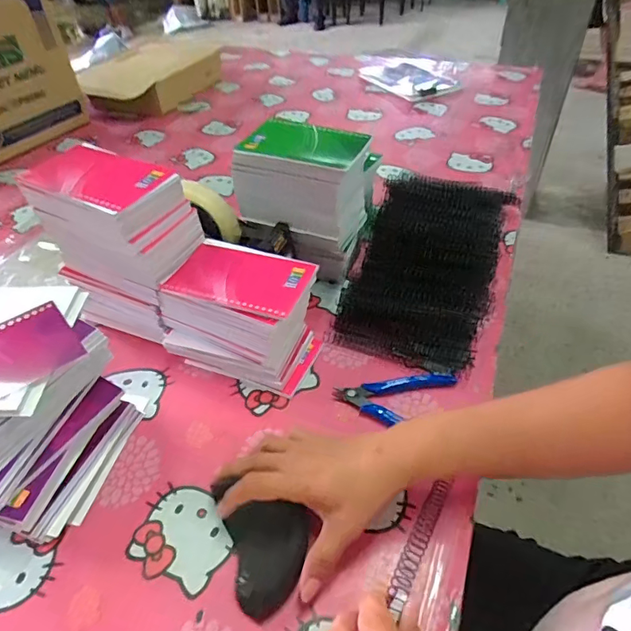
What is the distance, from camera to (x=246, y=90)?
1121 millimetres

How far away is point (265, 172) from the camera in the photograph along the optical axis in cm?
49.9

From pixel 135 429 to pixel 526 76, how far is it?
116.1cm

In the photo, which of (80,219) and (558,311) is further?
(558,311)

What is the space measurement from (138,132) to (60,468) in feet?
2.63

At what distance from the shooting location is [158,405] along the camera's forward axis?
1.537 ft

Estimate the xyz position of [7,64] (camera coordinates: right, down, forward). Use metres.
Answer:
(-0.558, -0.454, 0.828)

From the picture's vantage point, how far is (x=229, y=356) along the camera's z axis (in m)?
0.46

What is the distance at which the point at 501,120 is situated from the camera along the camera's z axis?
93.9cm

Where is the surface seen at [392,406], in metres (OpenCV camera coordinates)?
(0.077, 0.092, 0.458)

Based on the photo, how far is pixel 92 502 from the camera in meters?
0.39

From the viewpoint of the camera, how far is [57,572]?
1.170ft

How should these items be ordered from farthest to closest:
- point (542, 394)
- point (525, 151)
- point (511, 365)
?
1. point (511, 365)
2. point (525, 151)
3. point (542, 394)

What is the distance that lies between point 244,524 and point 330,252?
1.043 feet

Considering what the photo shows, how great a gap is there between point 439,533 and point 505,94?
0.99m

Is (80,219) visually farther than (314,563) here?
Yes

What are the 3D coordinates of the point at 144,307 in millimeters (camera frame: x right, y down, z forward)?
(-182, -8, 489)

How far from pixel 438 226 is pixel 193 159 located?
51.5cm

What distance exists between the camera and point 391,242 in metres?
0.57

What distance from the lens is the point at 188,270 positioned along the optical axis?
0.46m

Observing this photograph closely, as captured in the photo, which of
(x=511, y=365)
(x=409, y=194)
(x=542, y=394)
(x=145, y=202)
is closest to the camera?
(x=542, y=394)

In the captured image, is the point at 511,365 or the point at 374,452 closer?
the point at 374,452

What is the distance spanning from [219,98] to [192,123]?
0.14m
